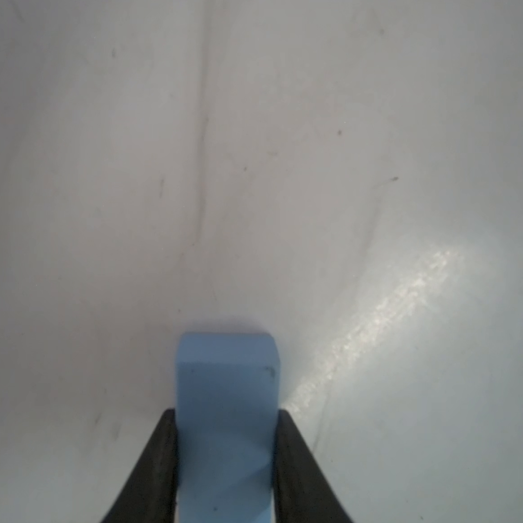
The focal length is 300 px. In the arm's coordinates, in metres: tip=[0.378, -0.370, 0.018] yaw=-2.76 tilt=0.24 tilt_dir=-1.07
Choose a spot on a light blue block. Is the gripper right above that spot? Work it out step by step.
Light blue block: pixel (225, 367)
Where the gripper would land: (226, 428)
Error right in the picture ≈ -0.001 m
Error up in the picture ≈ 0.025 m
Picture right, in the arm's axes = (cos(yaw), sin(yaw)) = (cos(-2.76), sin(-2.76)) = (-0.928, -0.372)
Picture up, in the arm's axes = (-sin(yaw), cos(yaw)) = (0.372, -0.928)
Move = error right × picture right + error up × picture up = -0.001 × (-0.928, -0.372) + 0.025 × (0.372, -0.928) = (0.010, -0.023) m
Target = tip + move = (0.378, -0.370) + (0.010, -0.023) = (0.388, -0.393) m
Length of the move = √(0.010² + (-0.023)²) = 0.025 m
Lined up (within 0.02 m)? 0.025 ≥ 0.02, so no
